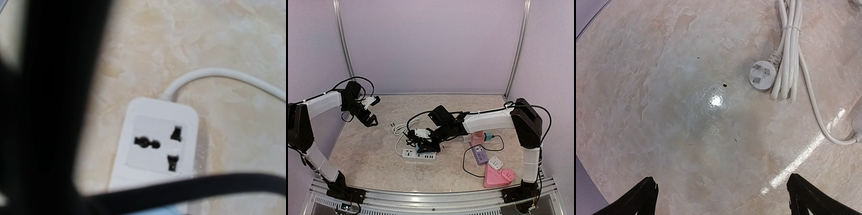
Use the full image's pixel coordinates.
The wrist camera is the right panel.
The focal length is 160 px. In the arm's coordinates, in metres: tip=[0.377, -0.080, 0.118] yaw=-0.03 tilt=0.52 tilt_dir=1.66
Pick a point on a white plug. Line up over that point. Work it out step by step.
White plug: pixel (763, 75)
Where the gripper would land: (726, 151)
Gap right in the image ~ 0.046 m
Gap up in the image ~ 0.093 m
Image right, in the arm's axes = (cos(yaw), sin(yaw)) = (cos(-0.03), sin(-0.03)) = (1.000, -0.030)
Image up, in the arm's axes = (-sin(yaw), cos(yaw)) = (0.030, 1.000)
Move = gap right * image right + gap up * image up = 0.046 * (1.000, -0.030) + 0.093 * (0.030, 1.000) = (0.049, 0.092) m
New position = tip + move = (0.377, -0.080) + (0.049, 0.092) = (0.426, 0.012) m
Distance to move = sqrt(0.049**2 + 0.092**2) = 0.104 m
Already lined up (within 0.02 m)? 0.104 >= 0.02, so no
